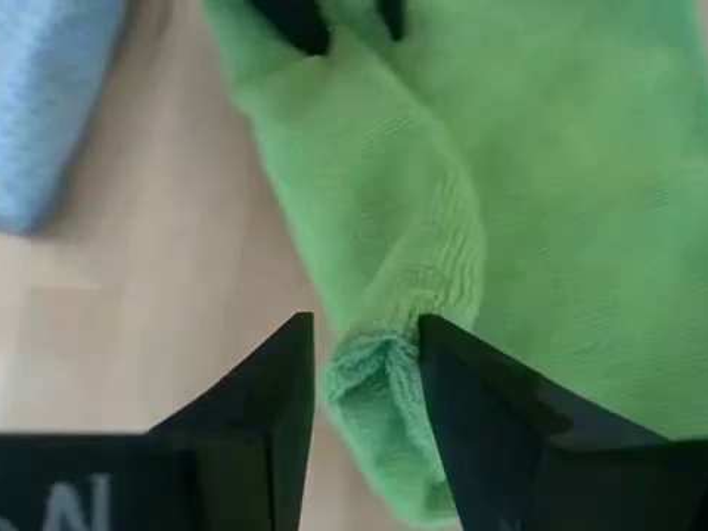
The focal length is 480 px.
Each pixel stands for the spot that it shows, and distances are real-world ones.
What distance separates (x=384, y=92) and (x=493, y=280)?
7.6 cm

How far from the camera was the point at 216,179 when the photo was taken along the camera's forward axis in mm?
181

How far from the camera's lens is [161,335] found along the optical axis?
17.2 centimetres

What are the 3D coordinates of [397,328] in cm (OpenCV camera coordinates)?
(0.9, 1.4, 10.7)

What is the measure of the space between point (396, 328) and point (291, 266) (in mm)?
72

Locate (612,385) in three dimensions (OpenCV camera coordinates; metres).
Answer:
(0.077, 0.036, 0.150)

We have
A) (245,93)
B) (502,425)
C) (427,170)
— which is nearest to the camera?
(502,425)

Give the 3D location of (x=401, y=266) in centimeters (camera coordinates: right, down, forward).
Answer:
(1.2, 0.0, 12.8)

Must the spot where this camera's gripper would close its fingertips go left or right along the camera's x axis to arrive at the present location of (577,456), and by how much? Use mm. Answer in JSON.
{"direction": "right", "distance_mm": 19}

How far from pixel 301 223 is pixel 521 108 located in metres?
0.087

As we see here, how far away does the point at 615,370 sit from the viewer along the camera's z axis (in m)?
0.151

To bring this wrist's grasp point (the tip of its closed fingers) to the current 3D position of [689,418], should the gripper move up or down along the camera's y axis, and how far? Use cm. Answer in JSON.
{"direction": "down", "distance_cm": 2.5}

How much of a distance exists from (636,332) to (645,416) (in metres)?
0.025

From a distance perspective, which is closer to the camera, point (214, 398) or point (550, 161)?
point (214, 398)

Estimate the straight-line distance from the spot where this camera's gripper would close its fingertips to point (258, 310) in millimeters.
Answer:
69

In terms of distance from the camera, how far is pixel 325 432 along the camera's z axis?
157 mm

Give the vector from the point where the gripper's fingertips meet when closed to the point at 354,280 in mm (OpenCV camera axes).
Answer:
(-1, -14, 44)

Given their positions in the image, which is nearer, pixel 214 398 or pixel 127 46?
pixel 214 398

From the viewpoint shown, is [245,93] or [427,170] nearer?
[427,170]

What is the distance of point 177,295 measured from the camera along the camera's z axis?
6.84 inches

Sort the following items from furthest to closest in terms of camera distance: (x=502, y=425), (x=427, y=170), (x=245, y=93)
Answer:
(x=245, y=93)
(x=427, y=170)
(x=502, y=425)

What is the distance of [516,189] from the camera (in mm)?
166

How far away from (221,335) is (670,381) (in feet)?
0.466

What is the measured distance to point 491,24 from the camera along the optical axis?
18.0cm

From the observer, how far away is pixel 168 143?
0.187m

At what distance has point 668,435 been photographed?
5.67 inches

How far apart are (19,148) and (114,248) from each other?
52 mm
